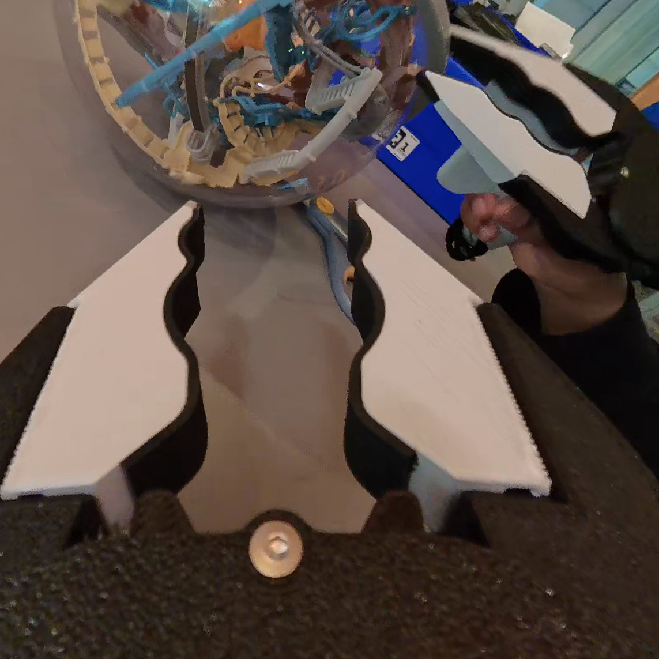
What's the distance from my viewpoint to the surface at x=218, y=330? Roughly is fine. 24 cm
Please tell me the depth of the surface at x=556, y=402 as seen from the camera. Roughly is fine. 8 cm
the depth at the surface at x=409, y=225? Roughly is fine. 46 cm
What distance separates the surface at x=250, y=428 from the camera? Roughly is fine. 22 cm
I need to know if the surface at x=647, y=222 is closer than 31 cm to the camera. yes
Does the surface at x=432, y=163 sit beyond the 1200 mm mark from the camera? no
